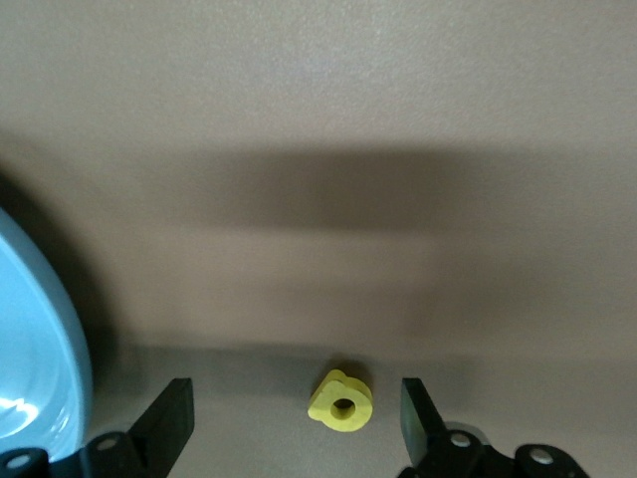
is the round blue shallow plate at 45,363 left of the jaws yes
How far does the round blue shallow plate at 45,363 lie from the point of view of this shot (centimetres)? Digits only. 16.7
